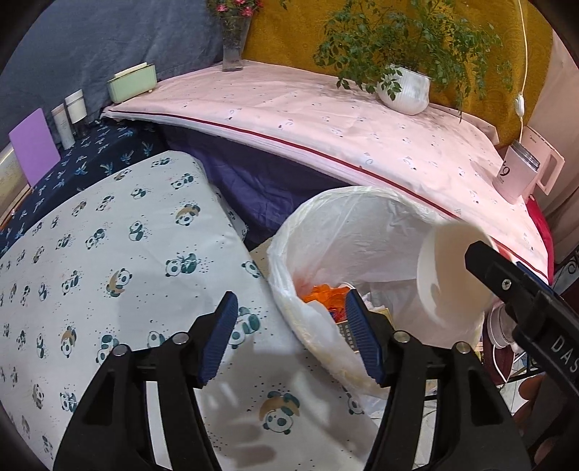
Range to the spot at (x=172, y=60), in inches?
26.6
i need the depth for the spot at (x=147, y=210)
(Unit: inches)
9.8
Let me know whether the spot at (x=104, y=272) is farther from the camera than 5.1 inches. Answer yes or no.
Yes
